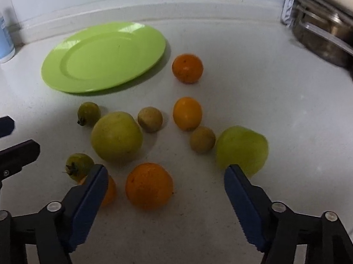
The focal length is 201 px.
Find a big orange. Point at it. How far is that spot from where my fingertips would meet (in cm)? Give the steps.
Where the fingertips would meet: pixel (167, 167), depth ≈ 12.9 cm
Big orange: pixel (148, 186), depth ≈ 14.8 cm
Ahead = object depth - fingertip depth = 14.8 - 12.9 = 1.9 cm
Right of the fingertips ≈ -1.5 cm
Down from the fingertips ≈ 2.1 cm
Total distance = sqrt(ahead^2 + right^2 + down^2) = sqrt(1.9^2 + (-1.5)^2 + 2.1^2) = 3.2 cm
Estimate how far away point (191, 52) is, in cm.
33.3
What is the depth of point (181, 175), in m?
0.19
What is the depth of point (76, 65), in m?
0.31
